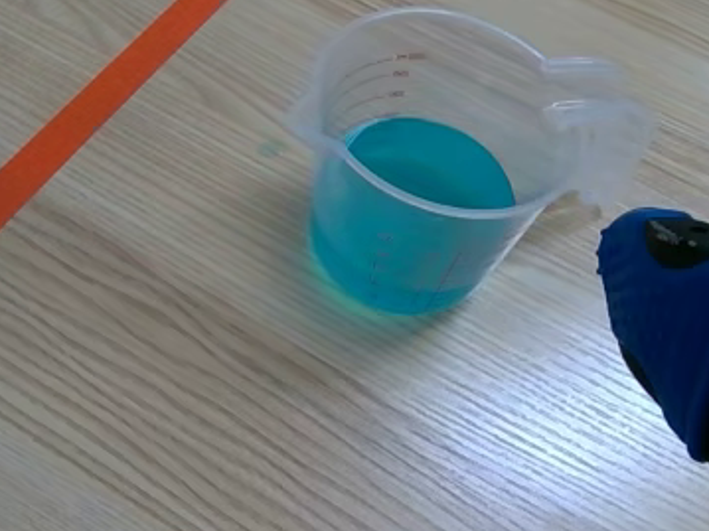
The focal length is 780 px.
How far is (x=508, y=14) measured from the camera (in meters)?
0.398

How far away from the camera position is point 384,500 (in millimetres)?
281

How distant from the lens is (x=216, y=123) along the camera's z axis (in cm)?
34.7

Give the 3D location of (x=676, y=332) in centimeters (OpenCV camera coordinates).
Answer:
(4.0, 0.8, 9.6)

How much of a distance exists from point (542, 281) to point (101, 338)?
0.588 feet

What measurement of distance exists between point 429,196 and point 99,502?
0.168m

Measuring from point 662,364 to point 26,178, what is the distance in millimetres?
290

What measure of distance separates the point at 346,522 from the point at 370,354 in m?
0.063

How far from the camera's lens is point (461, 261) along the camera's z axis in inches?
10.45

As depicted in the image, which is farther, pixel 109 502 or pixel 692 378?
pixel 109 502

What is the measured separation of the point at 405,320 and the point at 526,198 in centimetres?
6.8

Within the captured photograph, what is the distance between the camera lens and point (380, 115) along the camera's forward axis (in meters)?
0.308

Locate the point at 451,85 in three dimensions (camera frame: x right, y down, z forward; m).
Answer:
(0.037, -0.070, 0.296)

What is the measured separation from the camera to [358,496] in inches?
11.07

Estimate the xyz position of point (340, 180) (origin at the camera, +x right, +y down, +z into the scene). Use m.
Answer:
(-0.004, -0.028, 0.250)

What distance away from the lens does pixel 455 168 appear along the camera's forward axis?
314 millimetres

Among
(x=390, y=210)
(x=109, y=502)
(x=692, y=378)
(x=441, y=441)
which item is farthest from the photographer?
(x=441, y=441)

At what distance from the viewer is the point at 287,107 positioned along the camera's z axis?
0.355 m

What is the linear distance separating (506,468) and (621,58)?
0.225 metres

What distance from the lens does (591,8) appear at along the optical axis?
40.7 centimetres

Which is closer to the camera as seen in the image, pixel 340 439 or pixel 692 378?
pixel 692 378

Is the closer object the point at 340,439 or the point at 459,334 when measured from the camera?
the point at 340,439

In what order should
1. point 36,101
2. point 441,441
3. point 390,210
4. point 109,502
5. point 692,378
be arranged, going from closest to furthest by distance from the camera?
1. point 692,378
2. point 390,210
3. point 109,502
4. point 441,441
5. point 36,101
